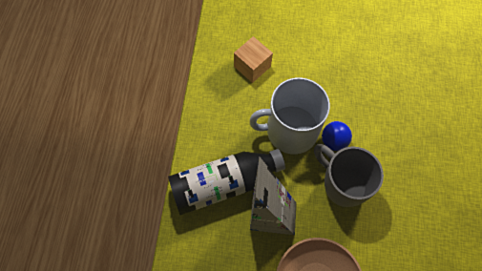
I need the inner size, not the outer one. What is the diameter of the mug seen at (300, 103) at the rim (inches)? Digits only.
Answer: 2.9
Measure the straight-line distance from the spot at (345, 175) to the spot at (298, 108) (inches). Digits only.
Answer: 4.8
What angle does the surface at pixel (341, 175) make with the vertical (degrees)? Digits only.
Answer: 90
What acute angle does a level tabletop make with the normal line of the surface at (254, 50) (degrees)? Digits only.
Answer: 90
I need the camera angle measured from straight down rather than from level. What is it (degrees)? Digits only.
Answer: 21
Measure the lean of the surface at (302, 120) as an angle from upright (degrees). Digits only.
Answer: 90
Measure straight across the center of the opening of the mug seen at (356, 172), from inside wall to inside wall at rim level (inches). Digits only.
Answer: 2.6
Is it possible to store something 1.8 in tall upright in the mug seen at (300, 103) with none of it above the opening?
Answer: Yep.
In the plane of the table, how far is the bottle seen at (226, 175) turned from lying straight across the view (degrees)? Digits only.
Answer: 20
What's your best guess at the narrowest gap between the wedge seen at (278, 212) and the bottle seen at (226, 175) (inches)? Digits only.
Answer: 0.2
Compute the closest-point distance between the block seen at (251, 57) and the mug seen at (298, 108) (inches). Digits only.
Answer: 2.3
